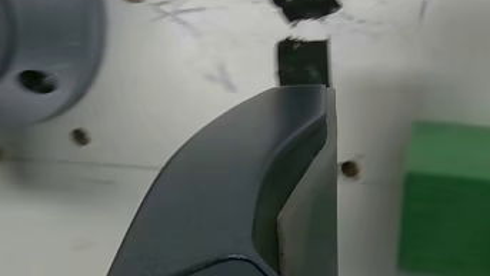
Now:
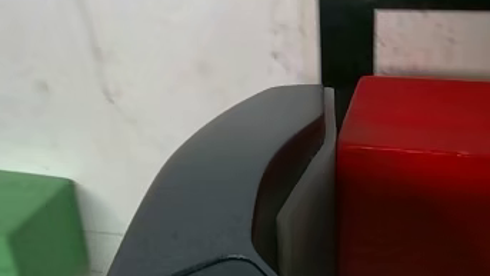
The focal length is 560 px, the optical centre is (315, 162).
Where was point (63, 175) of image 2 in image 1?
out of view
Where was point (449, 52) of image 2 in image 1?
out of view
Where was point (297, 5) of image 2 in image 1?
out of view
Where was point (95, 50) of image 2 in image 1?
out of view
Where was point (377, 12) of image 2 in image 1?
out of view
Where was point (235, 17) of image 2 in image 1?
out of view
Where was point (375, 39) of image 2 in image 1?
out of view
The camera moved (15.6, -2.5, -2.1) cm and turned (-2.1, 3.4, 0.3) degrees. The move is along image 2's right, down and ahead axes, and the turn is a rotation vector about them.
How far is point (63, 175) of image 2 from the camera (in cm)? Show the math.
Match in image 1: out of view, so can't triangulate
Estimated depth ≈ 21.7 cm
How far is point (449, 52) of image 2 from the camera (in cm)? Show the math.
Match in image 1: out of view, so can't triangulate
Estimated depth ≈ 16.9 cm
